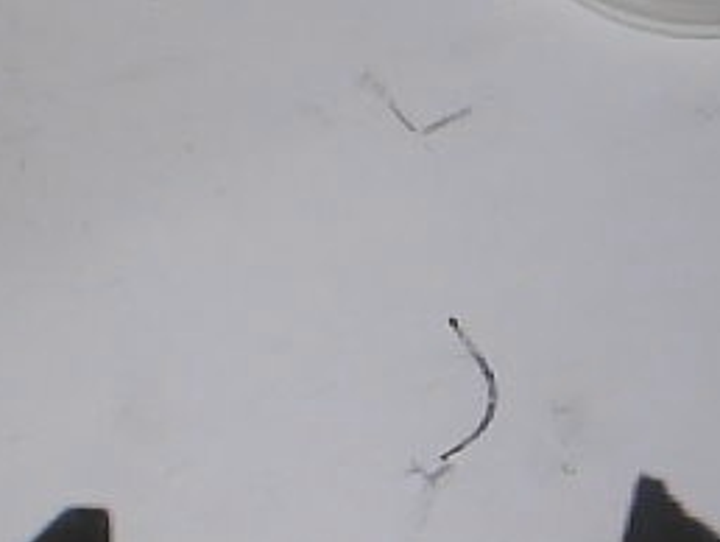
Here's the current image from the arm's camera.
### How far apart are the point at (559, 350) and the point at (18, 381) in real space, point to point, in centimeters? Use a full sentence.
The segment joining the point at (559, 350) and the point at (18, 381) has a length of 14.8 cm.

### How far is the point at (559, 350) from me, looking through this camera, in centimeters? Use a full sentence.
The point at (559, 350) is at a depth of 37.5 cm.

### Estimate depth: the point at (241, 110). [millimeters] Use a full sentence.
The point at (241, 110) has a depth from the camera of 411 mm.

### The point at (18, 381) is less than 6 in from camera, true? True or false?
false

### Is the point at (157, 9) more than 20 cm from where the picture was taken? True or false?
true

